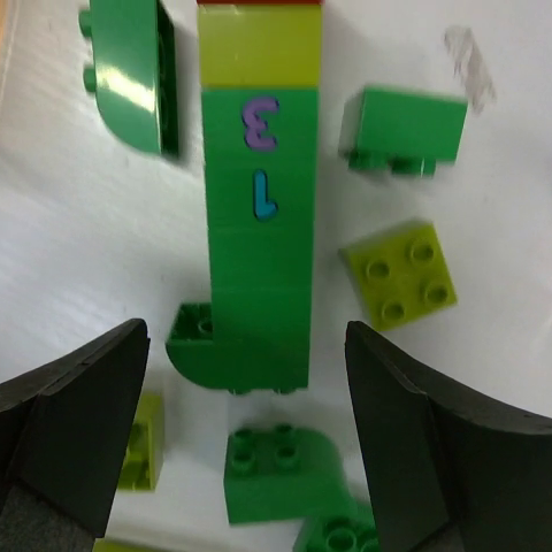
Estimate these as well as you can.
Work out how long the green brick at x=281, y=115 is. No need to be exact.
3 cm or so.
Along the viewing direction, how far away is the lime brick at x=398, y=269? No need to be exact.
I'd estimate 16 cm.
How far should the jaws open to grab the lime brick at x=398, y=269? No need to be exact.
Somewhere near 3 cm.
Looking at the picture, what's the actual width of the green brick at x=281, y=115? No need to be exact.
The green brick at x=281, y=115: about 2 cm.
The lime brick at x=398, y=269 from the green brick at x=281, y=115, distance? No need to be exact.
That's roughly 7 cm.
